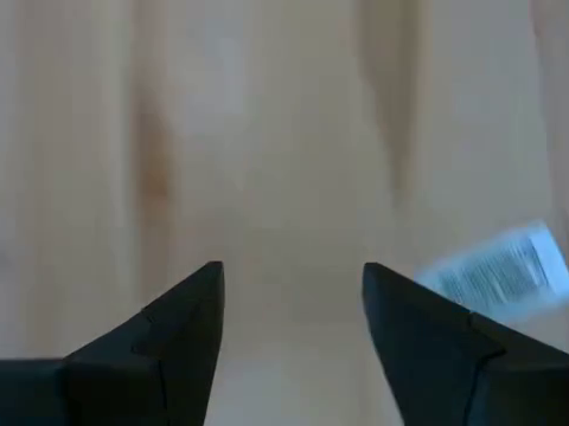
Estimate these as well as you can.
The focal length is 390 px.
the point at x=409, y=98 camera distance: 17.2 cm
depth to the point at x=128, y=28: 15.1 cm
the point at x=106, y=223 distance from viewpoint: 14.2 cm
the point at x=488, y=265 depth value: 17.0 cm
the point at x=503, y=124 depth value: 18.0 cm
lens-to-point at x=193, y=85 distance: 15.4 cm
